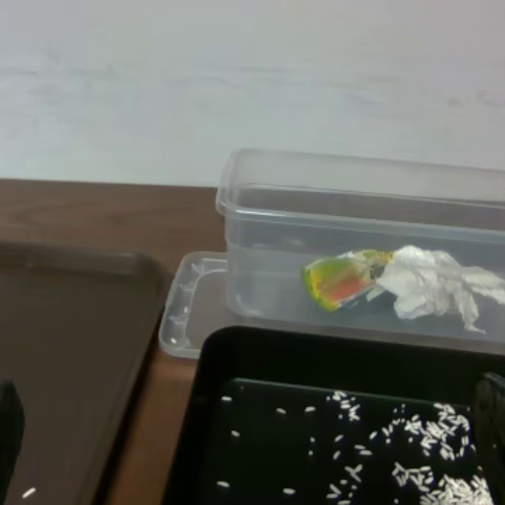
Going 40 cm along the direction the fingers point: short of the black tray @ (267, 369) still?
no
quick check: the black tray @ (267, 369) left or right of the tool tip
right
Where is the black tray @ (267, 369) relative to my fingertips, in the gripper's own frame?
right 2.0 cm, down 13.7 cm, forward 18.3 cm
